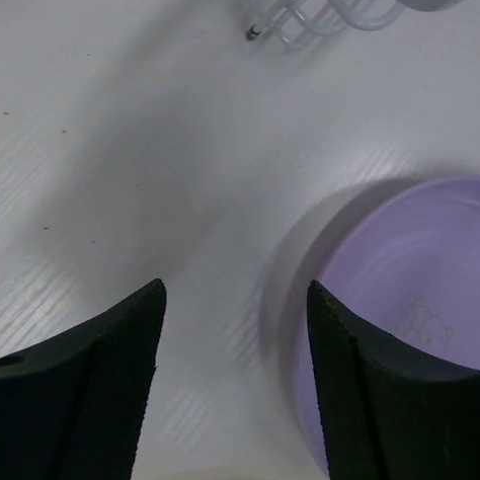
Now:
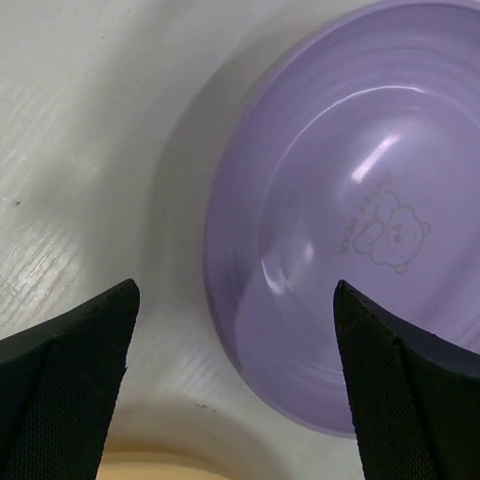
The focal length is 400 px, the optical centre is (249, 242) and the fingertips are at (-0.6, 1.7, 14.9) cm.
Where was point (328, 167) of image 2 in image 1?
[385, 288]
